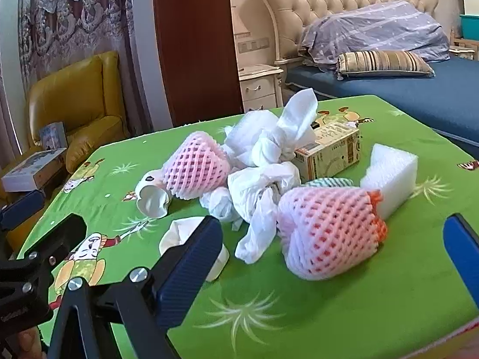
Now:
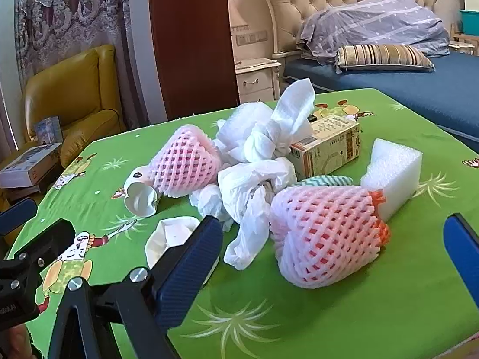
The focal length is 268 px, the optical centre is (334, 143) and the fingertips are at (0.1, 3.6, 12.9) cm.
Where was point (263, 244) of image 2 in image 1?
[271, 240]
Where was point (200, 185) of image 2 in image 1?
[211, 188]
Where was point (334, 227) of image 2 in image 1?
[336, 223]
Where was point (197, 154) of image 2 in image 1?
[208, 158]
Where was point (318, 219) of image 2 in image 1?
[321, 215]
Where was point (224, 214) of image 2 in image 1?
[233, 214]
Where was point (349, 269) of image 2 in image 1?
[350, 262]
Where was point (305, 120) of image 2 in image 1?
[309, 127]
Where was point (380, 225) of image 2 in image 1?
[378, 222]
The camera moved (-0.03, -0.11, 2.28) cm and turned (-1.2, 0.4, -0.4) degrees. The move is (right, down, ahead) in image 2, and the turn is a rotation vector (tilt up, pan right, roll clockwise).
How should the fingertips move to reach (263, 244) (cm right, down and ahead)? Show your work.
Same point in image 1: (271, 240)
Lens distortion: small
Without the rotation = (271, 240) rotated by (1.2, -0.4, 0.4) degrees = (269, 233)
Parallax in y = 233 - 244 = -11 px
Pixels from centre = 233 - 143 = 90 px
Depth = (focal length * move down - pixels from centre * move ahead) / parallax = (268 * (-0.11) - 90 * 2.28) / (-11) = (-29.48 - 205.2) / (-11) = -234.68 / (-11) = 21.3 cm
Right of the camera: about -6.1 cm
Down from the camera: about 8.6 cm
Offset = (right, down, depth) - fingertips = (-6.1, 8.6, 21.3) - (0.1, 3.6, 12.9) = (-6.2, 5.0, 8.4) cm
Would the fingertips close on that exact spot? no
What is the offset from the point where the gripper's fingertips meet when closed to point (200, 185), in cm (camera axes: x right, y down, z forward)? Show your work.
Same point in image 1: (211, 188)
Lens distortion: too large to triangulate
Depth: about 27.0 cm
Right of the camera: about -14.9 cm
Down from the camera: about 4.7 cm
Offset = (right, down, depth) - fingertips = (-14.9, 4.7, 27.0) - (0.1, 3.6, 12.9) = (-15.0, 1.1, 14.1) cm
Would the fingertips close on that exact spot? no
